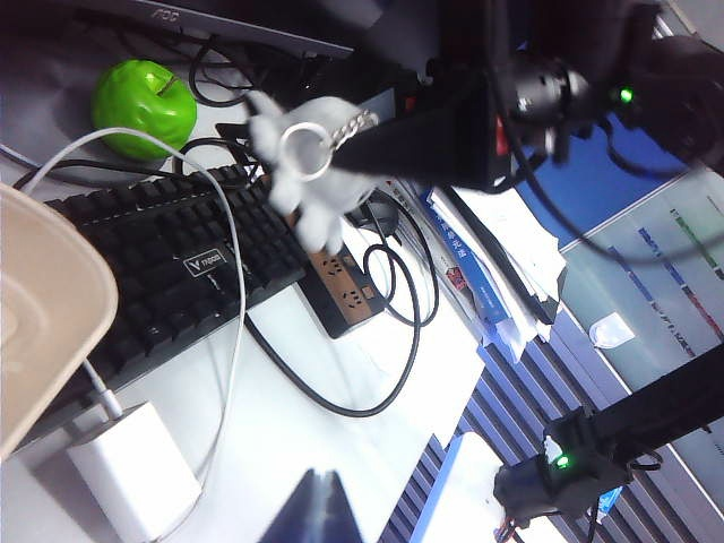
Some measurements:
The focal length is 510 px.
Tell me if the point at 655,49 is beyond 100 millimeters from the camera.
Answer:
Yes.
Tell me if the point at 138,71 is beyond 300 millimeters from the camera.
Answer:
Yes.
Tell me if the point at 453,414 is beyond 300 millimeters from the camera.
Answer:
Yes.
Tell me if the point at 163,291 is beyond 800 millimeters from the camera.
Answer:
No.
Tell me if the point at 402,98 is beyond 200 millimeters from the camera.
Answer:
Yes.
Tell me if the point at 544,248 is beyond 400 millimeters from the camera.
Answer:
Yes.
